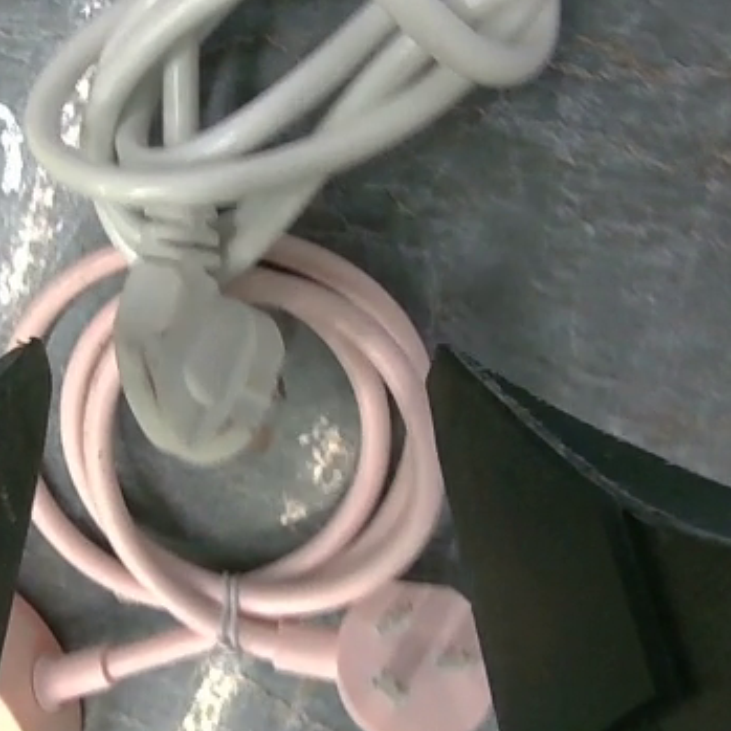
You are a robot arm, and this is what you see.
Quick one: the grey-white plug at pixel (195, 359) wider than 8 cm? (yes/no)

no

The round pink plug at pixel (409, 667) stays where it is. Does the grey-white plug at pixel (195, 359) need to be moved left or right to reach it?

right

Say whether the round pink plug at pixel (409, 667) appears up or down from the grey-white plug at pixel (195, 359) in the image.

down

